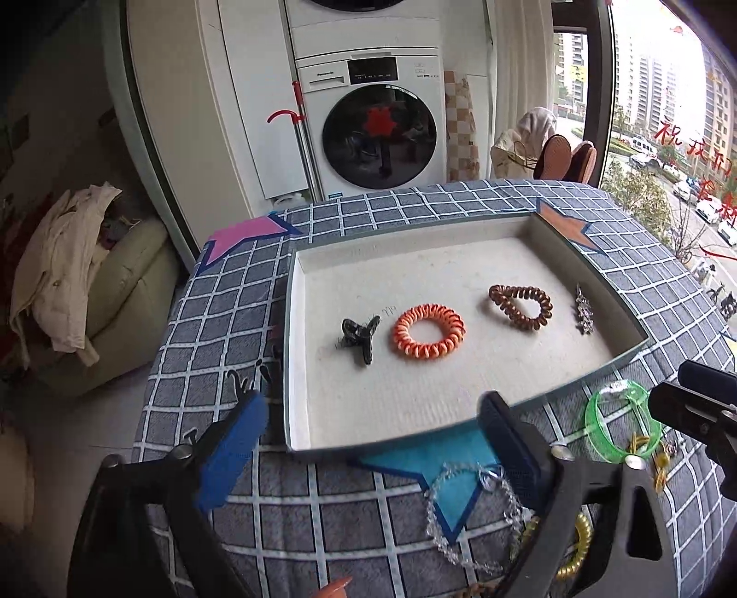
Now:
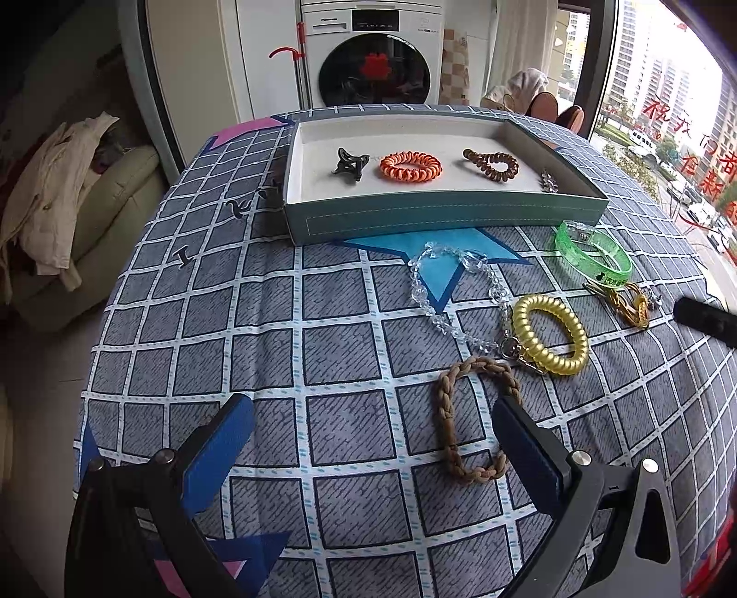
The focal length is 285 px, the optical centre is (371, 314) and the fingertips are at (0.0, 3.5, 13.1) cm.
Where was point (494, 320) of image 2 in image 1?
[504, 541]
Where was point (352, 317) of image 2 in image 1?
[370, 551]
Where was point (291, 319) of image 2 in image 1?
[314, 551]
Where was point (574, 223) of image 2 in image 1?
[608, 383]
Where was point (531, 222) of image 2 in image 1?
[562, 393]
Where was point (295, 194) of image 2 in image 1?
[299, 396]
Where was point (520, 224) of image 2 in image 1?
[549, 399]
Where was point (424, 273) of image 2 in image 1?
[440, 500]
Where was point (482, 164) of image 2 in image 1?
[510, 310]
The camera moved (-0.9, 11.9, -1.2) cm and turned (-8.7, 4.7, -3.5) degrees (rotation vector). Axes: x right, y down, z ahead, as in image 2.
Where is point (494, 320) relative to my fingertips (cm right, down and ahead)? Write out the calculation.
In image 1: (504, 541)
Lens distortion: too large to triangulate
Estimated depth ≈ 15.5 cm
Right of the camera ≈ 7.2 cm
Down from the camera ≈ 0.3 cm
Offset = (right, down, depth) - fingertips = (7.2, 0.3, 15.5) - (0.0, 3.5, 13.1) = (7.2, -3.2, 2.4) cm
Is that point where the fingertips would close? no
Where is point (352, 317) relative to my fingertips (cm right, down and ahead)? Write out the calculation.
In image 1: (370, 551)
Lens distortion: too large to triangulate
Estimated depth ≈ 15.7 cm
Right of the camera = (x - centre x) × depth / focal length = (352 - 371) × 15.7 / 285 = -1.0 cm
Down from the camera = (y - centre y) × depth / focal length = (317 - 314) × 15.7 / 285 = 0.2 cm
Offset = (right, down, depth) - fingertips = (-1.0, 0.2, 15.7) - (0.0, 3.5, 13.1) = (-1.0, -3.3, 2.6) cm
Is that point where the fingertips would close? no
